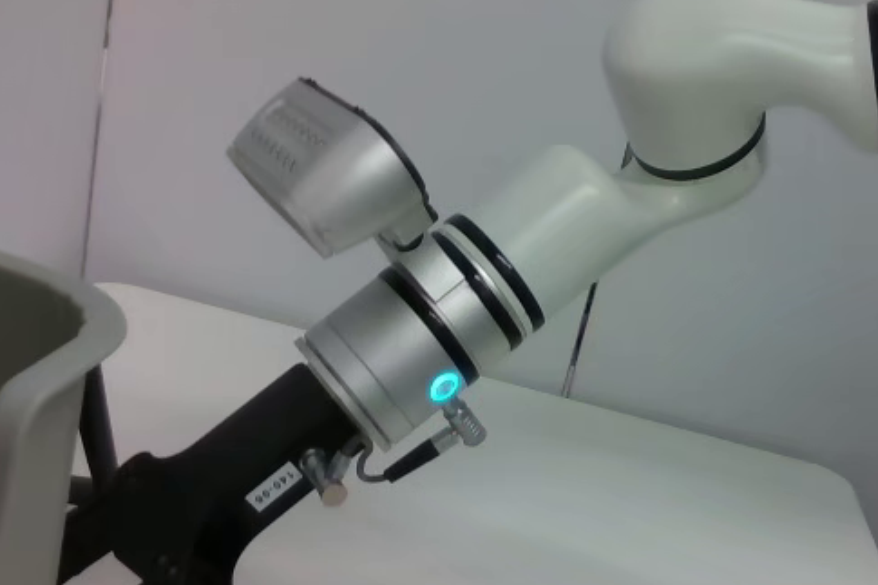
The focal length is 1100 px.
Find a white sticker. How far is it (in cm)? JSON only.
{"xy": [285, 475], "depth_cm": 39.6}
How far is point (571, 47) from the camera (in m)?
0.763
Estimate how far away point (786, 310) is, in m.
0.796
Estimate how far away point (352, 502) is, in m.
0.596
